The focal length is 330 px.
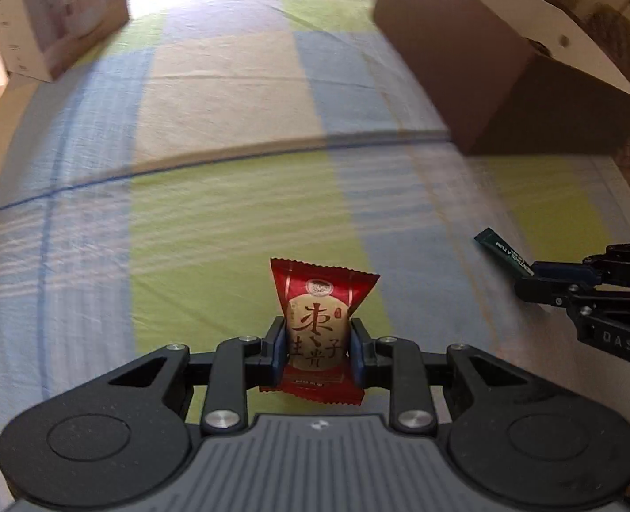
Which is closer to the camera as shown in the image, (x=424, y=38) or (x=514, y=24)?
(x=424, y=38)

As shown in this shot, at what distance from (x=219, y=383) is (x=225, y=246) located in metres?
0.128

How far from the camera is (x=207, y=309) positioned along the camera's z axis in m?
0.179

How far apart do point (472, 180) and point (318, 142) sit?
13.3cm

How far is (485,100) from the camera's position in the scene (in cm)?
21.1

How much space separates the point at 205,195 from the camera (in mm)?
207

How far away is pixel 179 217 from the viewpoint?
0.652ft

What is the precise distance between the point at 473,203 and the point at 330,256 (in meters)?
0.129

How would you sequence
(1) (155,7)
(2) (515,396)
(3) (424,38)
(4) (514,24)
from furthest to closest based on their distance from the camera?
(4) (514,24) → (1) (155,7) → (3) (424,38) → (2) (515,396)

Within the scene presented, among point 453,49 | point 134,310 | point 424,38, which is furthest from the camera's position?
point 424,38

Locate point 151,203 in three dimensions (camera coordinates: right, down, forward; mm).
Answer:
(-109, -34, 199)

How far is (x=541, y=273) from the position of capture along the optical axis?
192 mm

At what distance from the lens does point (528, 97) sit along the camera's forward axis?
0.626 feet

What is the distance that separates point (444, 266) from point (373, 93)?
169 millimetres

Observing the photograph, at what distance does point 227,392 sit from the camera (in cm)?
7.3

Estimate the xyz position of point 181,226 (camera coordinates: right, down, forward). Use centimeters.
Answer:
(-8.4, -1.8, 19.6)

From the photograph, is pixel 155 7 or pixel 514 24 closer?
pixel 155 7

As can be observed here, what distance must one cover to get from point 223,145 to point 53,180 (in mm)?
143

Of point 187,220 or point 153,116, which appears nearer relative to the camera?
point 187,220

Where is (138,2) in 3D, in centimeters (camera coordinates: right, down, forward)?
(-24.5, -34.4, 30.1)

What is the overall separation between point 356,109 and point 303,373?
0.215 m

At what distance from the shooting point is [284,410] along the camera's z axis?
6.23 inches

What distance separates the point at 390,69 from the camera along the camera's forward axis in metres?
0.292
